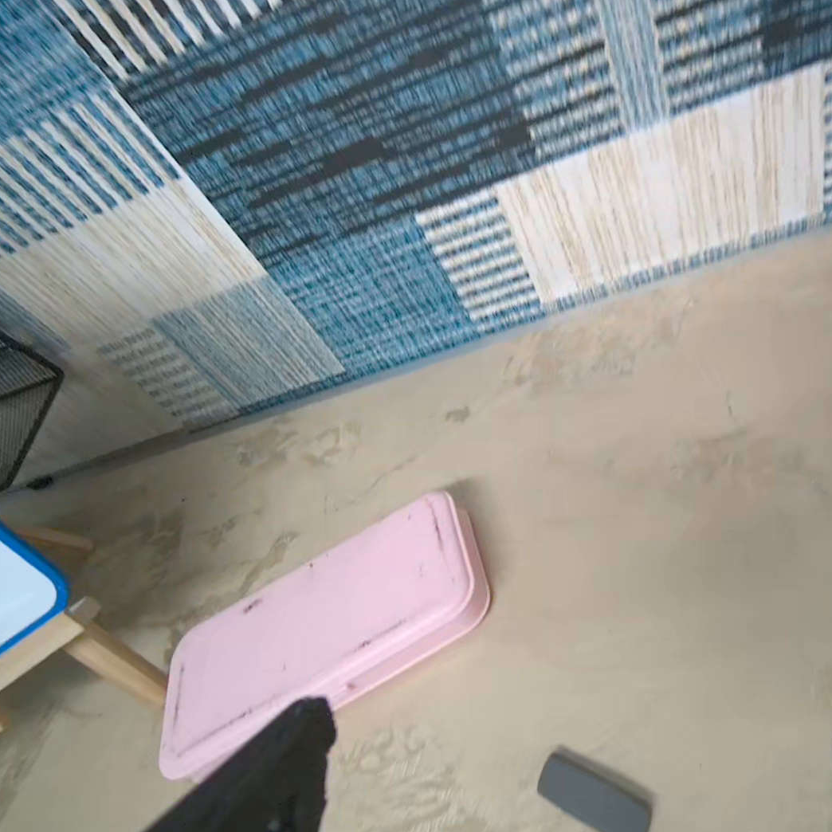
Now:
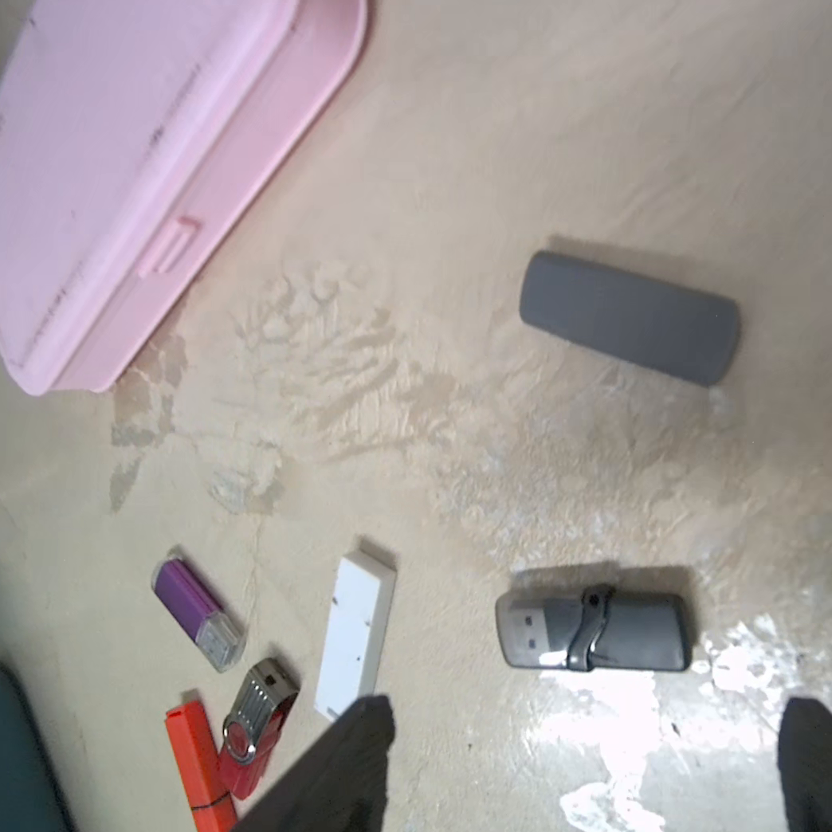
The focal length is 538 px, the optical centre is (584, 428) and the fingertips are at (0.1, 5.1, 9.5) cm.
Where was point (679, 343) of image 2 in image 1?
[619, 822]
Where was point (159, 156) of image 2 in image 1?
[360, 653]
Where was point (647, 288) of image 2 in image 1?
[605, 787]
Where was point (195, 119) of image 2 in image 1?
[389, 642]
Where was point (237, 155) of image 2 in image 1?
[398, 659]
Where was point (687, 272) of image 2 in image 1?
[626, 781]
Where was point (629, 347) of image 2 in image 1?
[593, 819]
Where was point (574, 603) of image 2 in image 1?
out of view
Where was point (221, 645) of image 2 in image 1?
out of view
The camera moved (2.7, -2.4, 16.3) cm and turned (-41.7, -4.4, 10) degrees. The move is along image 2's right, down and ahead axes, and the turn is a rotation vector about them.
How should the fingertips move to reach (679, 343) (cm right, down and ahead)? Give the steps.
Same point in image 1: (619, 822)
Lens distortion: small, but non-square pixels can throw off triangulation
Depth ≈ 12.3 cm
Right of the camera = (x - centre x) * depth / focal length = (679 - 584) * 12.3 / 538 = 2.2 cm
Down from the camera = (y - centre y) * depth / focal length = (343 - 428) * 12.3 / 538 = -1.9 cm
Offset = (right, down, depth) - fingertips = (2.2, -1.9, 12.3) - (0.1, 5.1, 9.5) = (2.1, -7.0, 2.8) cm
Would closing now pinch that exact spot? no
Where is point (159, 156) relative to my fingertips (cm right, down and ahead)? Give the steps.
Same point in image 1: (360, 653)
Lens distortion: small
With the camera's turn undone = (360, 653) rotated by (41.7, 4.4, -10) degrees = (422, 275)
Disparity in x = 422 - 159 = 263 px
Pixels from centre = 422 - 584 = -162 px
Depth = (focal length * move right - pixels from centre * move ahead) / disparity = (538 * 2.7 - (-162) * 16.3) / 263 = (1452.6 - (-2640.6)) / 263 = 4093.2 / 263 = 15.6 cm
Right of the camera ≈ -12.4 cm
Down from the camera ≈ -7.4 cm
Offset = (right, down, depth) - fingertips = (-12.4, -7.4, 15.6) - (0.1, 5.1, 9.5) = (-12.5, -12.5, 6.1) cm
Would closing now pinch that exact spot? no
